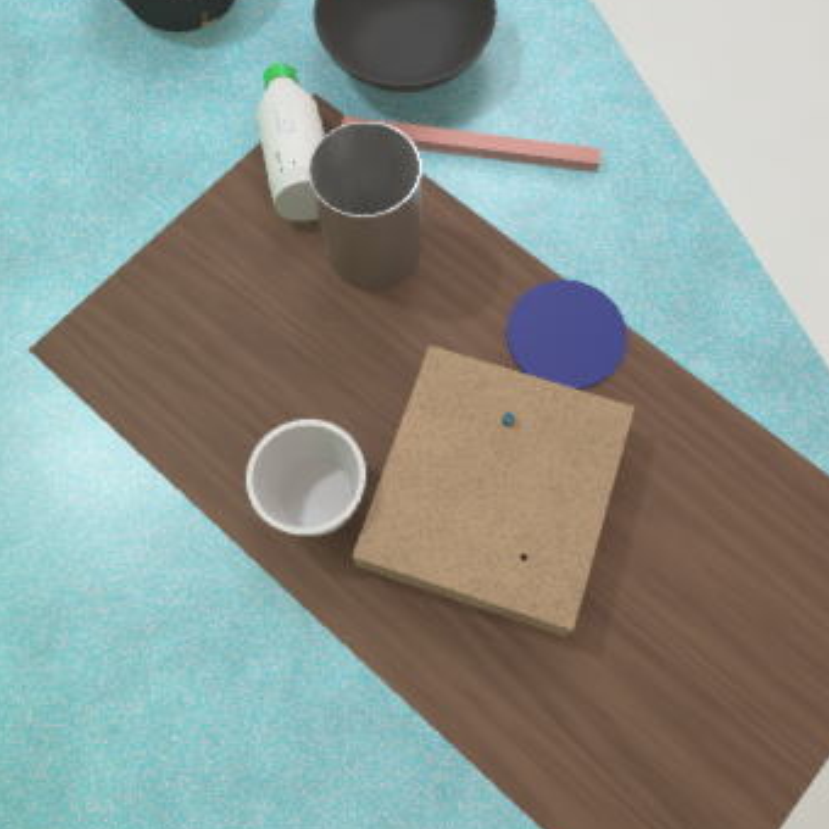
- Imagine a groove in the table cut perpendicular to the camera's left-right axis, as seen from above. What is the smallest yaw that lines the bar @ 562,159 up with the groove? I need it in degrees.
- ~78 deg
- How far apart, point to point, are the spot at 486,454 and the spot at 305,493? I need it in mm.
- ~142 millimetres
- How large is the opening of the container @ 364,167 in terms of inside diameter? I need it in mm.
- ~79 millimetres
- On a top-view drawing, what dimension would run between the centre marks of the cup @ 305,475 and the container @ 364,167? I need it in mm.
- ~221 millimetres
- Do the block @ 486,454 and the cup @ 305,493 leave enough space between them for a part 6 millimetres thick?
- yes
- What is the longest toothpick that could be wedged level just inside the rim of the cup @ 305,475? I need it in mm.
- ~76 millimetres
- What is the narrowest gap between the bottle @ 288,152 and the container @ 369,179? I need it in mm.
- ~7 millimetres
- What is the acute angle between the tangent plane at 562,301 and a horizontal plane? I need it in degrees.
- ~0 deg
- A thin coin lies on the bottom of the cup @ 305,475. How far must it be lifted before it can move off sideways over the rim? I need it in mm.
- ~54 millimetres
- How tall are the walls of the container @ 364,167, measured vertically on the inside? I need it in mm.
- ~108 millimetres
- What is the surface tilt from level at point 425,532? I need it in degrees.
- ~0 deg
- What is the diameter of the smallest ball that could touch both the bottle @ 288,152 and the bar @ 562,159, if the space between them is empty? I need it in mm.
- ~18 millimetres
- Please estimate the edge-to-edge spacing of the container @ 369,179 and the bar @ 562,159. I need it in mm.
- ~67 millimetres
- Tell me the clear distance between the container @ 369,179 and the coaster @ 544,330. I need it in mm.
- ~89 millimetres
